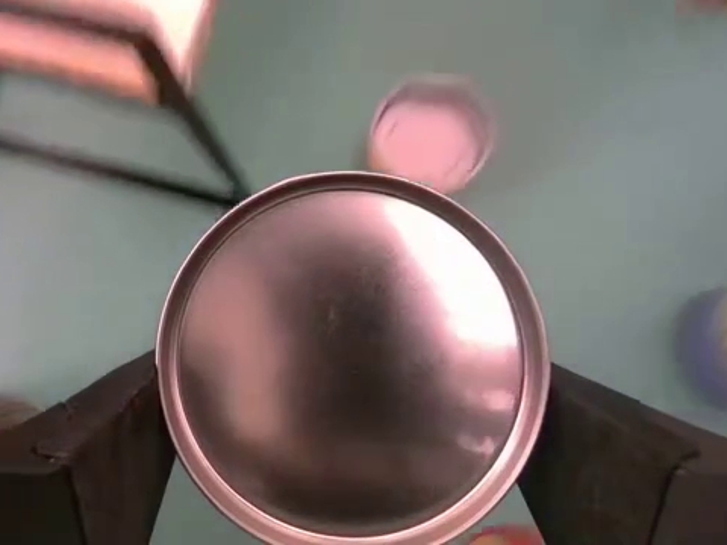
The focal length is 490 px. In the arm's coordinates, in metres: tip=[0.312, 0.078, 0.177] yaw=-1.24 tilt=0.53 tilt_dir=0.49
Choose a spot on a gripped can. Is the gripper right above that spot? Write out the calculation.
Gripped can: pixel (353, 356)
Going straight down, the gripper lands at: (337, 362)
Gap right in the picture ~ 0.003 m
Gap up in the picture ~ 0.001 m
Picture right, in the arm's axes = (cos(yaw), sin(yaw)) = (cos(-1.24), sin(-1.24)) = (0.325, -0.946)
Picture up, in the arm's axes = (-sin(yaw), cos(yaw)) = (0.946, 0.325)
Move = gap right * picture right + gap up * picture up = 0.003 * (0.325, -0.946) + 0.001 * (0.946, 0.325) = (0.002, -0.003) m
Goal = tip + move = (0.312, 0.078) + (0.002, -0.003) = (0.314, 0.075) m
Length of the move = sqrt(0.002**2 + (-0.003)**2) = 0.004 m
Lined up (within 0.02 m)? 0.004 < 0.02, so yes
